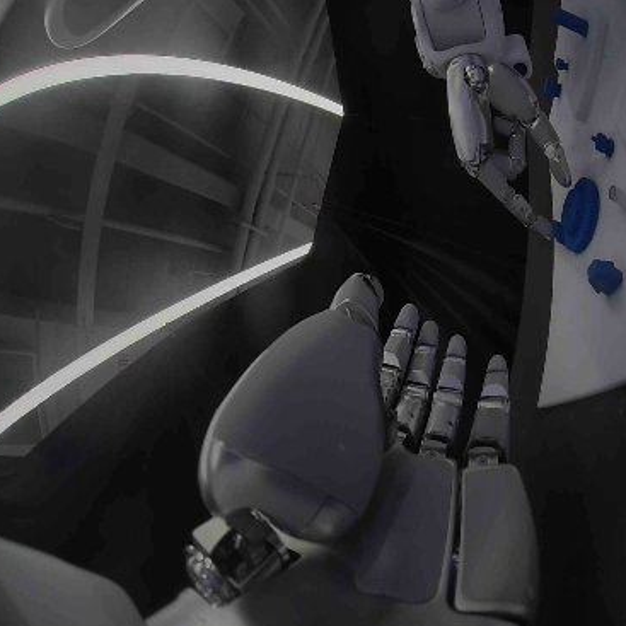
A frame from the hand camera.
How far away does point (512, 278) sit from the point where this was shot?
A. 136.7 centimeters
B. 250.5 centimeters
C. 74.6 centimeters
C. 74.6 centimeters
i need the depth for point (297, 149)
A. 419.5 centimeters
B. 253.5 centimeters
B. 253.5 centimeters
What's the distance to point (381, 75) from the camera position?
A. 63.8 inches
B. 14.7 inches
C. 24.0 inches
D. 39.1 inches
D. 39.1 inches
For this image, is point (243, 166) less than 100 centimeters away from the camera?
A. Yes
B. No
B. No
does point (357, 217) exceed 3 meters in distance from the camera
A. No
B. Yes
A. No
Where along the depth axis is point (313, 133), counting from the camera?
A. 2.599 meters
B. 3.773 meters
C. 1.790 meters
A. 2.599 meters
